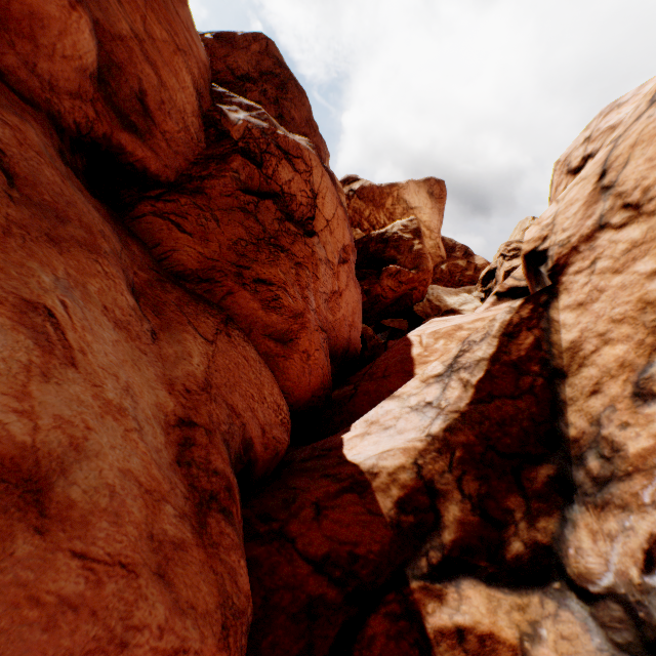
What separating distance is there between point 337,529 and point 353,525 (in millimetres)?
346

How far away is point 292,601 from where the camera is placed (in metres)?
6.31

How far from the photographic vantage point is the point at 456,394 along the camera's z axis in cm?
870

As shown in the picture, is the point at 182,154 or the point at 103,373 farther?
the point at 182,154

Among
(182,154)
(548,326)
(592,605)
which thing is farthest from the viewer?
(182,154)

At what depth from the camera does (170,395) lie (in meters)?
6.10

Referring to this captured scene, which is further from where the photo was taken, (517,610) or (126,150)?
(126,150)

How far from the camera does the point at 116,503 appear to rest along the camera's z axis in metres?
3.88

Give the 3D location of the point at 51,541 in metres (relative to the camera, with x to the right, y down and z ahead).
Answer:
(-2.65, 2.05, 3.15)

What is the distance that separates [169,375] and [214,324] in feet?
10.6

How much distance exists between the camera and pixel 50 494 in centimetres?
341

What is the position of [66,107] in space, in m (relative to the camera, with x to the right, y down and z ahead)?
(-7.75, -6.54, 9.71)

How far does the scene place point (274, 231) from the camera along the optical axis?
15188 mm

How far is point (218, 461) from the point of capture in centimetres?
599

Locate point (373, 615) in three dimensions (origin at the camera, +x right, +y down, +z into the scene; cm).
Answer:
(89, 558, 637)

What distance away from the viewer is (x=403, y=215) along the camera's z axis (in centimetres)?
5084

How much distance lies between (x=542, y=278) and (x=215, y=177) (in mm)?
13736

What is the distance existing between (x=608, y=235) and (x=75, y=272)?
11.6 meters

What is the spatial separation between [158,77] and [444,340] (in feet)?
52.4

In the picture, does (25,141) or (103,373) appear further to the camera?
(25,141)

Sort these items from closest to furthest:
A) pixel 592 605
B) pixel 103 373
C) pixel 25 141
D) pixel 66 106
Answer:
pixel 103 373, pixel 592 605, pixel 25 141, pixel 66 106

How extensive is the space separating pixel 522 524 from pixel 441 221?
2225 inches

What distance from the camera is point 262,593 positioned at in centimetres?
631
